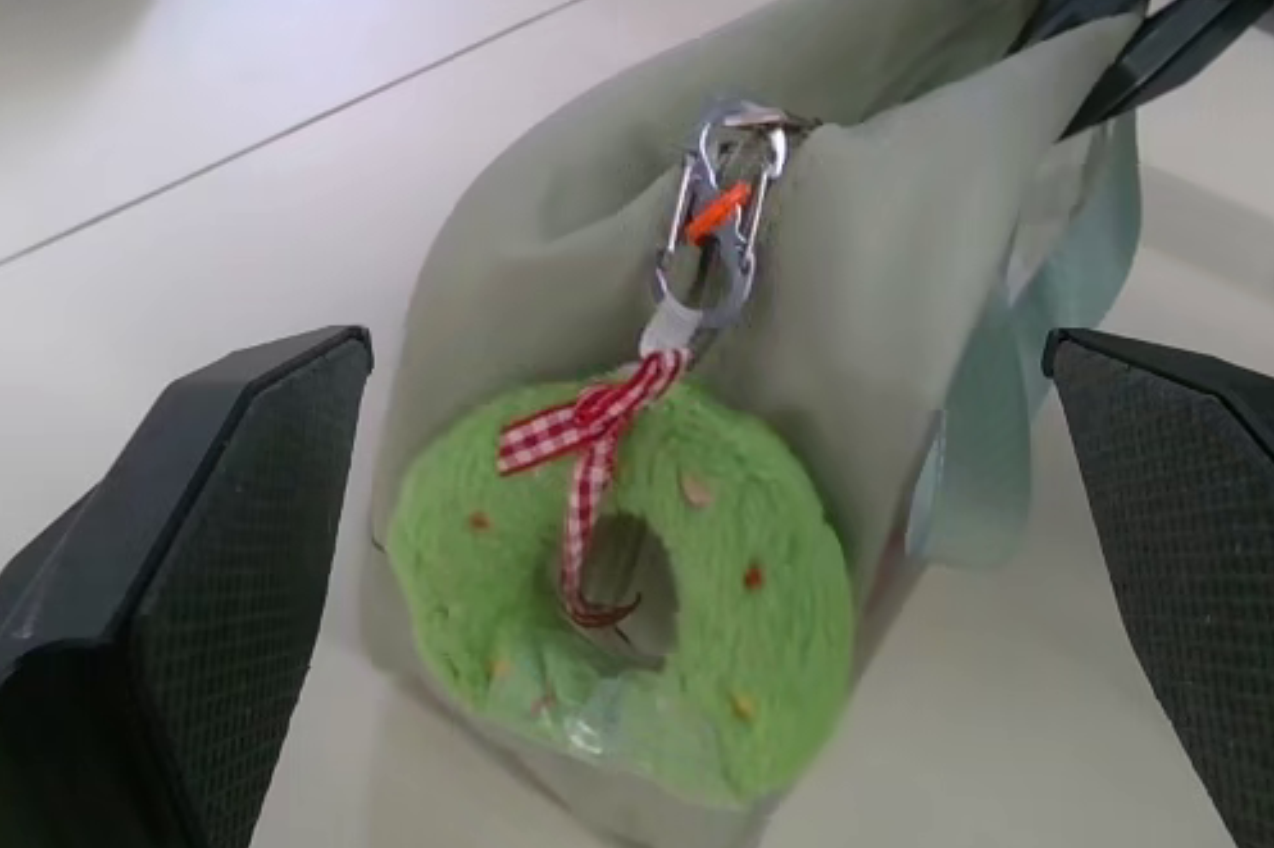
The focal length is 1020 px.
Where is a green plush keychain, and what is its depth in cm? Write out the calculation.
Position in the image: (724, 721)
Endpoints: (532, 390), (728, 805)
Apparent size = sqrt((728 - 532)^2 + (805 - 390)^2) = 459 px
True size: about 6.2 cm
Depth = focal length * true size / apparent size = 1020 * 6.2 / 459 = 13.8 cm
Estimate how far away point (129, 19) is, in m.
0.413
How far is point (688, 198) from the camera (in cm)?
14.2
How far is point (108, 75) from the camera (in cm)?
38.4
